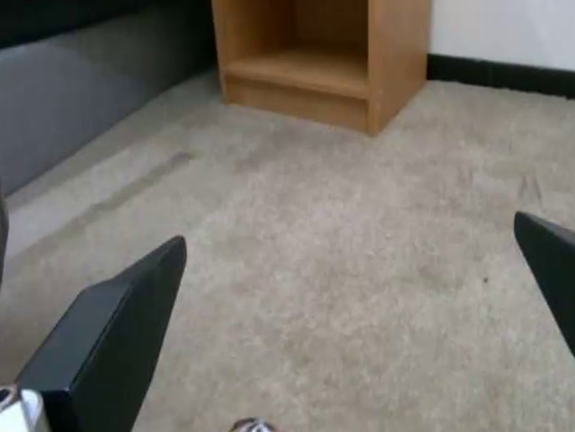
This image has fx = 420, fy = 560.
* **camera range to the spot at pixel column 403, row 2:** 31.3 inches
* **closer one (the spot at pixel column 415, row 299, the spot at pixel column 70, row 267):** the spot at pixel column 415, row 299
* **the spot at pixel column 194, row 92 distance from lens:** 42.1 inches
